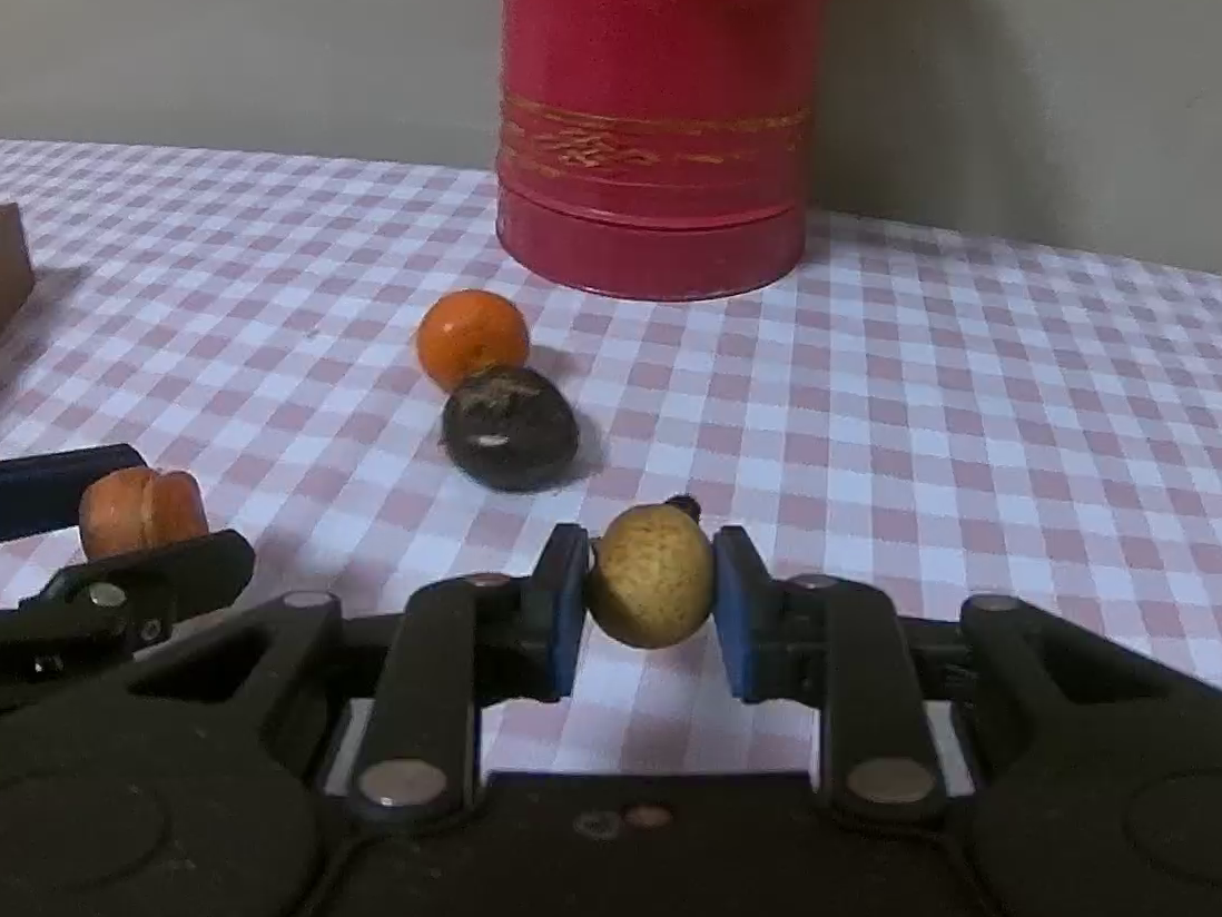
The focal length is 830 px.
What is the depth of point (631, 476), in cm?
26.3
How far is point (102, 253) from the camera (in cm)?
37.0
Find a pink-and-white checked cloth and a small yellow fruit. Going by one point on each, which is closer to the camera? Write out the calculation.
Pink-and-white checked cloth: pixel (1143, 450), depth ~ 28.2 cm
Small yellow fruit: pixel (654, 560), depth ~ 12.9 cm
Depths: 12.9 < 28.2
Closer: small yellow fruit
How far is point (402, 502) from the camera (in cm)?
24.5
